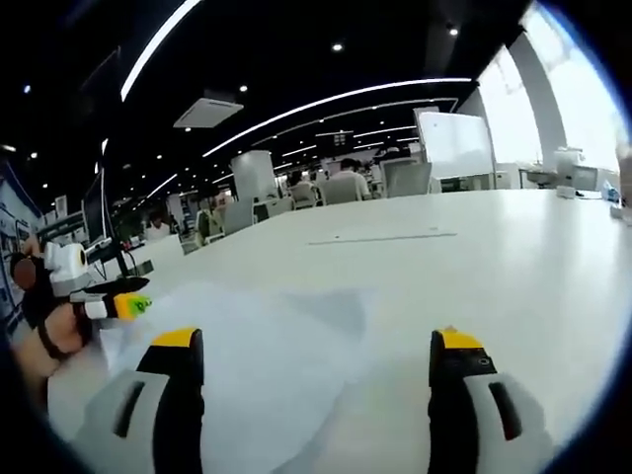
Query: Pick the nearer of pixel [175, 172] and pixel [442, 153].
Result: Pixel [442, 153] is closer to the camera.
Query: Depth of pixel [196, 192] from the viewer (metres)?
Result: Pixel [196, 192] sits about 4.9 m away.
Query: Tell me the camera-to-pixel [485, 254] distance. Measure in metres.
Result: The depth is 0.2 m.
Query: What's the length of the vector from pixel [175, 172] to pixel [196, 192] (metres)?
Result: roughly 0.9 m
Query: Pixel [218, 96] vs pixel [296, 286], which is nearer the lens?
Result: Pixel [296, 286].
